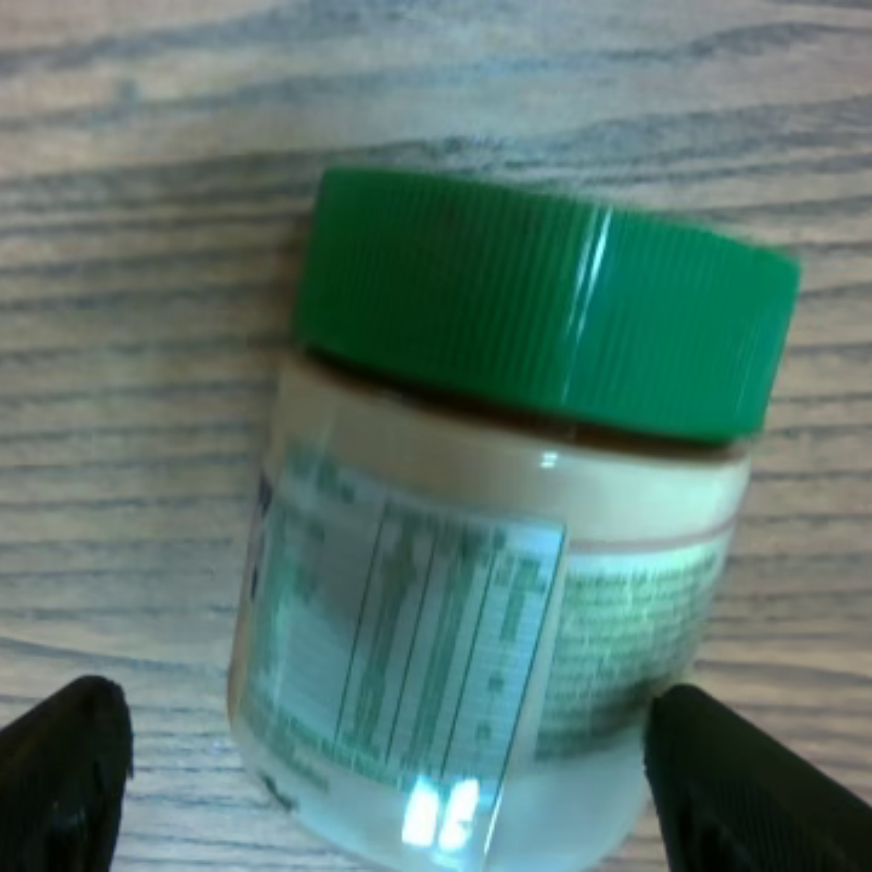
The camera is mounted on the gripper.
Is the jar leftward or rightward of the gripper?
right
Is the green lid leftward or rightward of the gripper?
right
